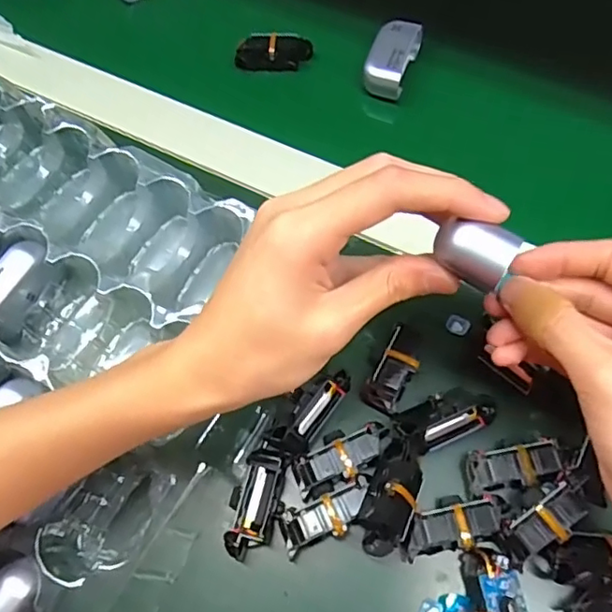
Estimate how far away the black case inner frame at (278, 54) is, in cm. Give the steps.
Opposite edges: (235, 52), (313, 52)
Actual size ≈ 5.8 cm
Size in the image = 313 - 235 = 78 px
Focal length ≈ 590 px
Depth = focal length × actual size / size in the image = 590 × 5.8 / 78 = 43.9 cm
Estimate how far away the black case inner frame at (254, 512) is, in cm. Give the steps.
Opposite edges: (264, 449), (238, 561)
Actual size ≈ 5.9 cm
Size in the image = √((264 - 238)² + (561 - 449)²) = 115 px
Depth = focal length × actual size / size in the image = 590 × 5.9 / 115 = 30.3 cm
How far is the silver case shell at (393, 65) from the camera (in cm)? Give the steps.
Opposite edges: (408, 21), (375, 97)
Actual size ≈ 5.9 cm
Size in the image = √((408 - 375)² + (97 - 21)²) = 83 px
Depth = focal length × actual size / size in the image = 590 × 5.9 / 83 = 41.9 cm
